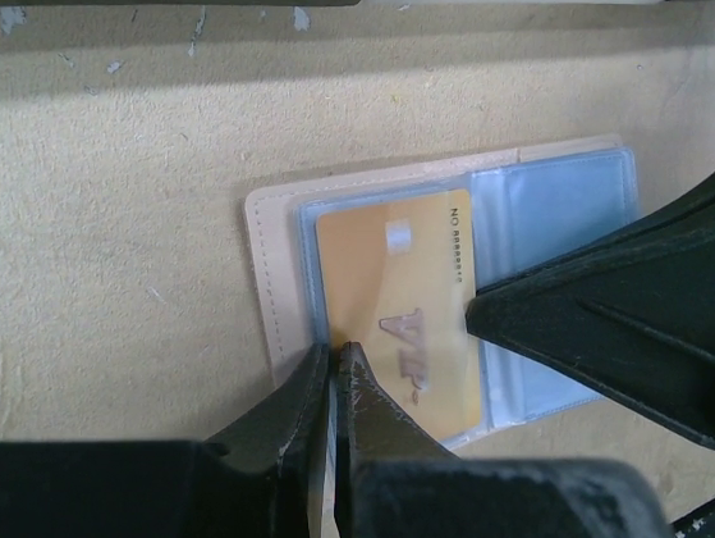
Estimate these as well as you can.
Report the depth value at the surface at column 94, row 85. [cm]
12.2 cm

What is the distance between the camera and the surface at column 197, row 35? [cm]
13.1 cm

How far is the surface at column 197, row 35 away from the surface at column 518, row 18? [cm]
11.4 cm

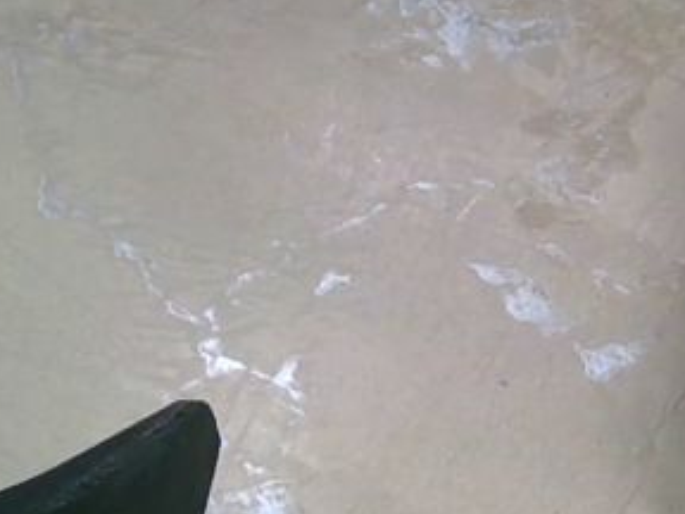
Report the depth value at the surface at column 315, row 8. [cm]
38.1 cm

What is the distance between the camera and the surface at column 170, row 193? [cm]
36.4 cm

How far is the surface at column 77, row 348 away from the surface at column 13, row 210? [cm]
5.8 cm

